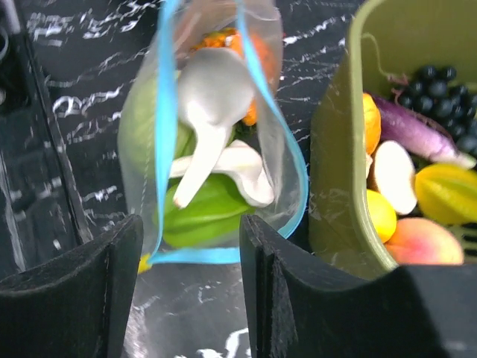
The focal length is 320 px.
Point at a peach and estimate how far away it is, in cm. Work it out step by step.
Location: (422, 244)
Edges: (388, 240), (458, 241)
Apparent size = sqrt((458 - 388)**2 + (241 - 240)**2) = 70 px
True size ~ 6.2 cm
Depth = focal length * true size / apparent size = 320 * 6.2 / 70 = 28.3 cm
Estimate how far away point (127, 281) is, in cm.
11.8
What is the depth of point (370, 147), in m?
0.334
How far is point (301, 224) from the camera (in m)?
0.384
